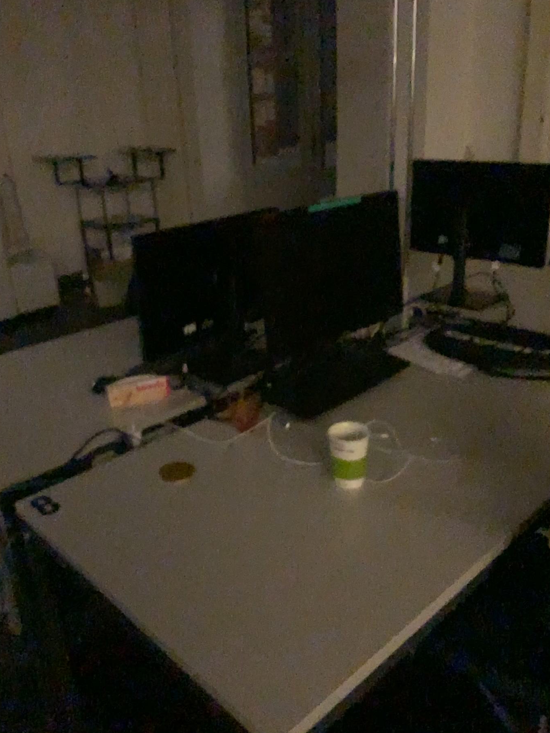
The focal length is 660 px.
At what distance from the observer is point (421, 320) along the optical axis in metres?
2.37

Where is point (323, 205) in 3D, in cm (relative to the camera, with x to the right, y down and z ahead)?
(13, -42, 170)

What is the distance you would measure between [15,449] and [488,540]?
1126 mm

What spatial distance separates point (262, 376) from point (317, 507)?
556 mm

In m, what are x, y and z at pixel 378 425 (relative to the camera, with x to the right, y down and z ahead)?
(0.26, 0.15, 1.68)

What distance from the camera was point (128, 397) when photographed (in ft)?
5.98

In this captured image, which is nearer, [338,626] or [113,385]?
[338,626]

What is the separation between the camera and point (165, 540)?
1253mm

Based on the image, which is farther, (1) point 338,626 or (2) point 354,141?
(2) point 354,141

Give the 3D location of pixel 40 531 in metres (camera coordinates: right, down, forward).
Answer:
(-0.48, 0.34, 1.34)

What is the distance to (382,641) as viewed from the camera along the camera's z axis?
3.26ft

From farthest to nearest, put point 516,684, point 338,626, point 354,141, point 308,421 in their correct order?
point 354,141, point 308,421, point 516,684, point 338,626

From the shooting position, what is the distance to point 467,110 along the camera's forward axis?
3864mm

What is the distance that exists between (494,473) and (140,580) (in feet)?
2.58

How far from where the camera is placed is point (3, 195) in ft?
15.5

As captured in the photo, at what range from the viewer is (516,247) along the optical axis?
236 centimetres

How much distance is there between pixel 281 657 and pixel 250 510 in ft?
1.32

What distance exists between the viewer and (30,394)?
190 cm

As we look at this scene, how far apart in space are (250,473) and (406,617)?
0.55 meters

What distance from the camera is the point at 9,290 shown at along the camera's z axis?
489cm

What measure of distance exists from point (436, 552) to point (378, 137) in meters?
2.64

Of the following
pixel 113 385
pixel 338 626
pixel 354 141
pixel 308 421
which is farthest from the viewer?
pixel 354 141
